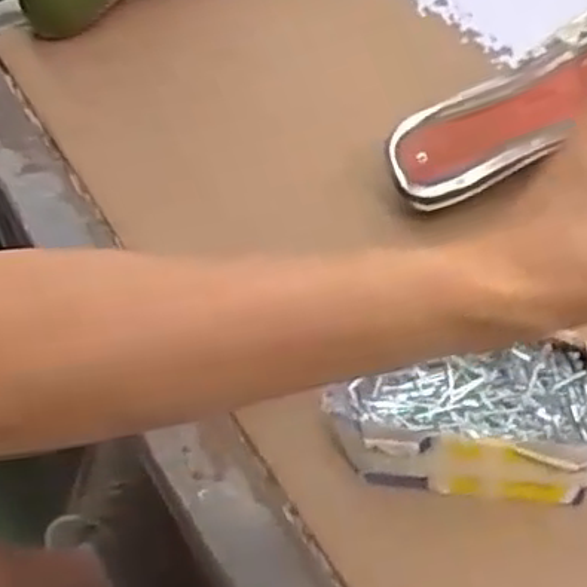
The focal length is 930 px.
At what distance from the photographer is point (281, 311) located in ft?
1.047

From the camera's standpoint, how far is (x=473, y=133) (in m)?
0.523

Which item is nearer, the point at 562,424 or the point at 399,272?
the point at 399,272

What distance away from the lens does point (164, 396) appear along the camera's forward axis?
0.329m

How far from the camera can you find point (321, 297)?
1.046 ft

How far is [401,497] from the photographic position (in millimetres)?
421

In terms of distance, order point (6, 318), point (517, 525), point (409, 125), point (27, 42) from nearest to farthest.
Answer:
point (6, 318)
point (517, 525)
point (409, 125)
point (27, 42)

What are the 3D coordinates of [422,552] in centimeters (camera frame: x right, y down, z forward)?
(5.5, 11.0, 40.1)

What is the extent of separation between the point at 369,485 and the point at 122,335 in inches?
6.29

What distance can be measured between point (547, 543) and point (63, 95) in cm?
46.4

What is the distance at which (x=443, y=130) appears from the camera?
1.725ft

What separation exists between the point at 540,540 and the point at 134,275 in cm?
21.3

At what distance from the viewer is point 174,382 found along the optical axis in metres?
0.325

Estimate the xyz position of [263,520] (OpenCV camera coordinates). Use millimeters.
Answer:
(-13, 100, 417)

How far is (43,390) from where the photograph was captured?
0.317 meters

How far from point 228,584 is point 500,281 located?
0.182 m

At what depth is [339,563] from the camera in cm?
40.3

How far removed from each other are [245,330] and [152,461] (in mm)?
141

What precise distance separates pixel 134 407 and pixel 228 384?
0.033m

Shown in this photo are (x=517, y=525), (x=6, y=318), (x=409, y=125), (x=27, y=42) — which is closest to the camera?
(x=6, y=318)

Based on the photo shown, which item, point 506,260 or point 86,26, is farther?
point 86,26

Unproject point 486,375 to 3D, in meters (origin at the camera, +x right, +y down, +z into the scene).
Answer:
(0.093, 0.039, 0.447)

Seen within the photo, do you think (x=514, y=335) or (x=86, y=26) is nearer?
(x=514, y=335)
